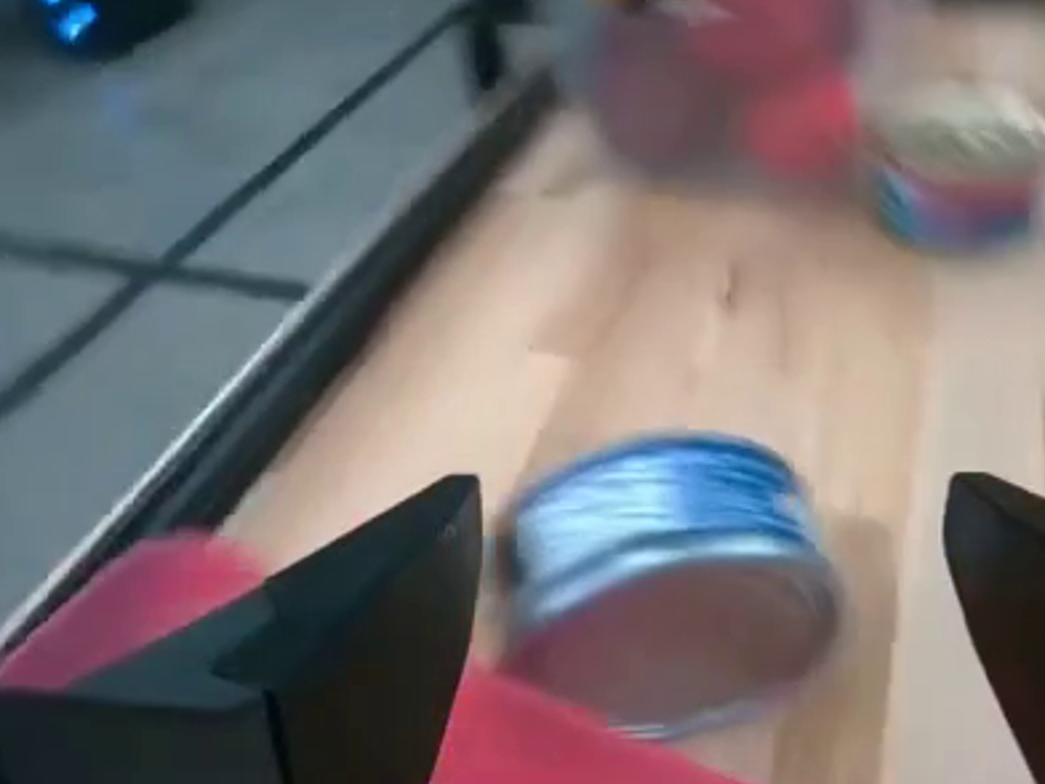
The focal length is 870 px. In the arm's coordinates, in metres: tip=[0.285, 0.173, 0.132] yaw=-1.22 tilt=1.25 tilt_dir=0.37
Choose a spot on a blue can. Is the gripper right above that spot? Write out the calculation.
Blue can: pixel (659, 574)
Spot straight below the gripper: below the picture
Gap right in the picture ≈ -0.014 m
Gap up in the picture ≈ 0.043 m
Picture right, in the arm's axes = (cos(yaw), sin(yaw)) = (cos(-1.22), sin(-1.22)) = (0.344, -0.939)
Picture up, in the arm's axes = (-sin(yaw), cos(yaw)) = (0.939, 0.344)
Move = gap right · picture right + gap up · picture up = -0.014 · (0.344, -0.939) + 0.043 · (0.939, 0.344) = (0.036, 0.028) m
Goal = tip + move = (0.285, 0.173) + (0.036, 0.028) = (0.321, 0.201) m
Distance to move = √(0.036² + 0.028²) = 0.046 m
Lined up (within 0.02 m)? 0.046 ≥ 0.02, so no
